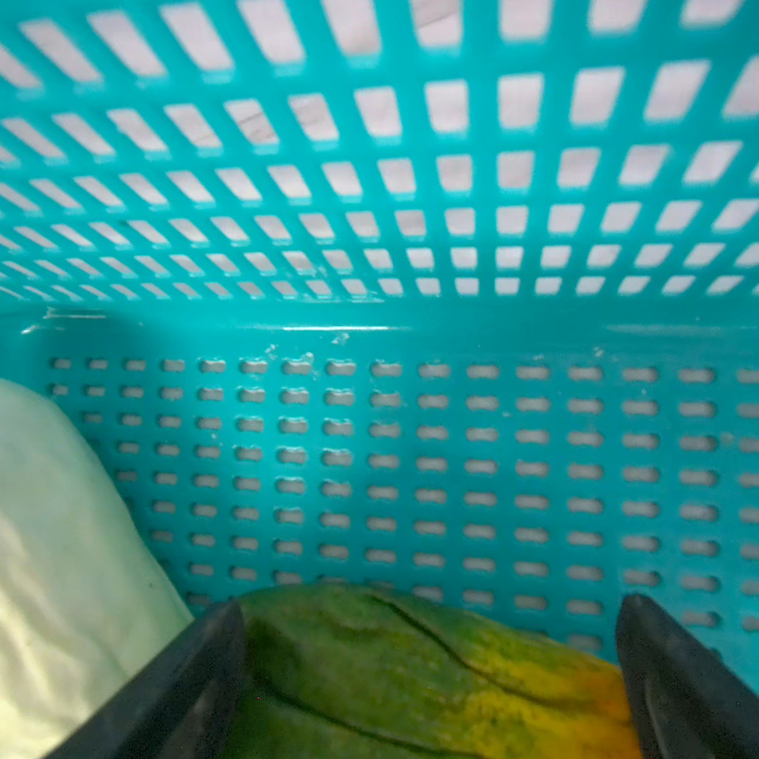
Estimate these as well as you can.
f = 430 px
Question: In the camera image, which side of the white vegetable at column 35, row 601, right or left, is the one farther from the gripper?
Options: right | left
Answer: left

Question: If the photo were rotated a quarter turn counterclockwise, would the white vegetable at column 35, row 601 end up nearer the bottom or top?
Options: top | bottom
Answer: bottom

